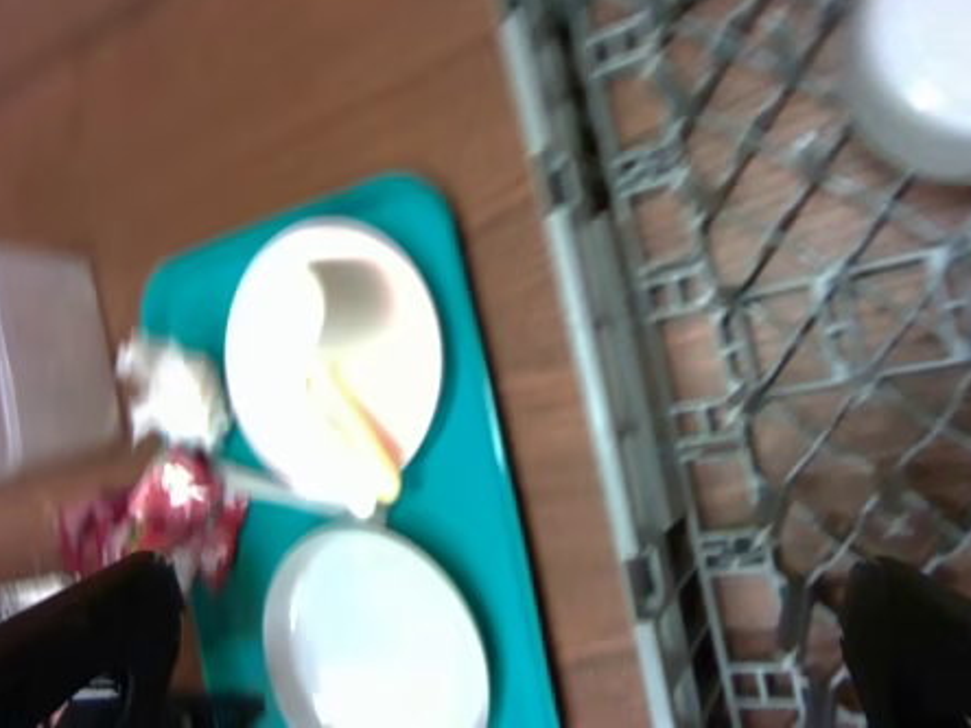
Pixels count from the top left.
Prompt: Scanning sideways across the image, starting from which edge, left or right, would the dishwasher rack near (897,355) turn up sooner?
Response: Right

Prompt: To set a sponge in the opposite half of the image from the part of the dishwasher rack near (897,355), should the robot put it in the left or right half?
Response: Left

